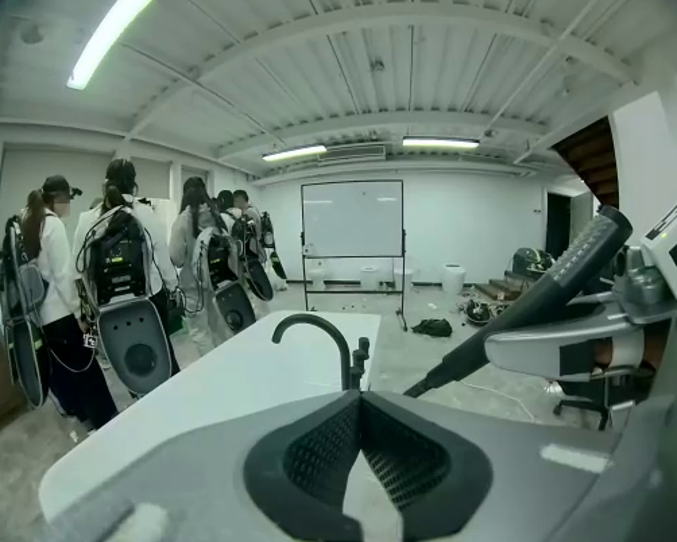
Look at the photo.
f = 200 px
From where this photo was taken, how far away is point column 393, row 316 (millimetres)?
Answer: approximately 2520 millimetres
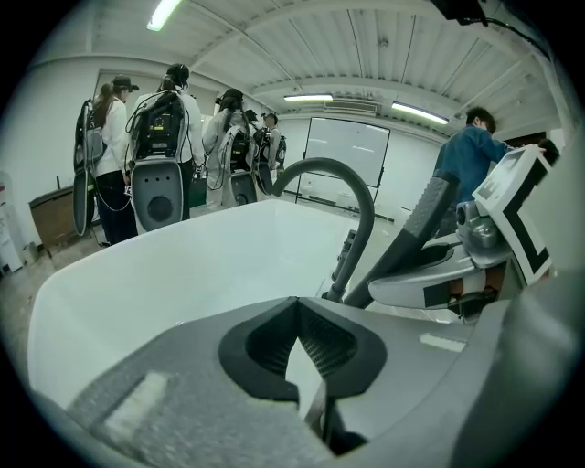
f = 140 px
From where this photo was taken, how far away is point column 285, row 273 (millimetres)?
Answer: approximately 957 millimetres
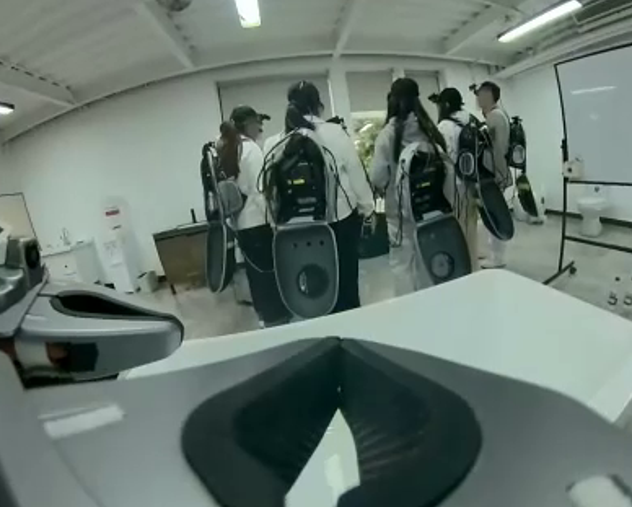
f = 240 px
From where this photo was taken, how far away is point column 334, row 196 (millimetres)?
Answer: approximately 1093 millimetres
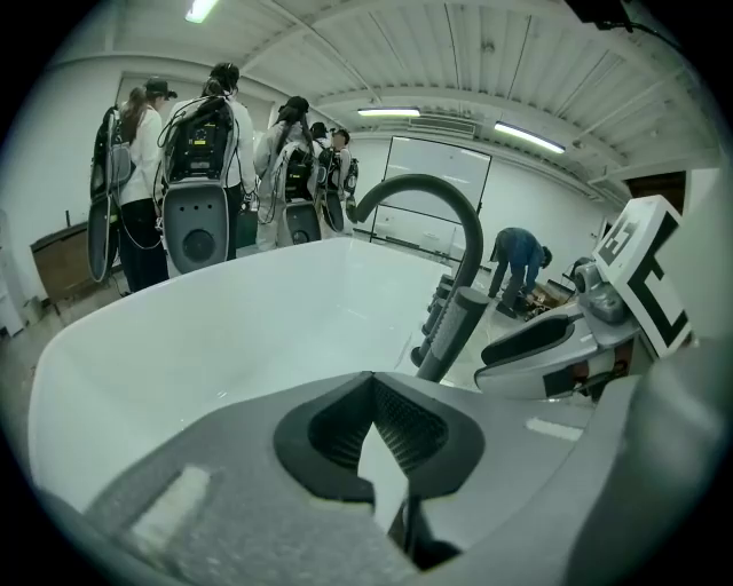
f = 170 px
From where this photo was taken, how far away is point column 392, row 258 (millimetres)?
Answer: approximately 1002 millimetres
